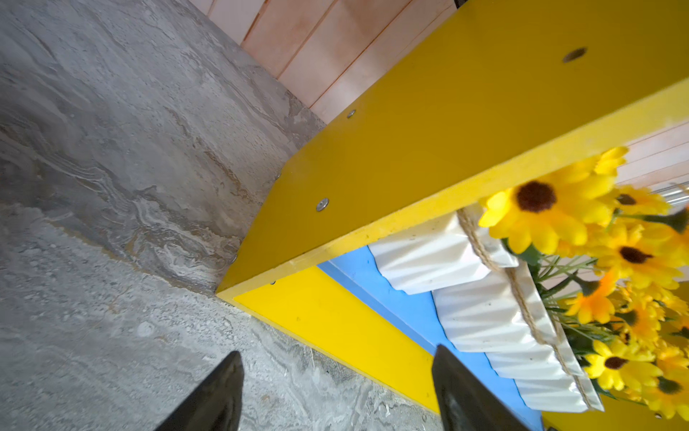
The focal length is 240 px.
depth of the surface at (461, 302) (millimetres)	238
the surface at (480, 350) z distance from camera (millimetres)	257
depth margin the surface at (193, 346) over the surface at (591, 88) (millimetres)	128
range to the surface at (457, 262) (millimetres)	175
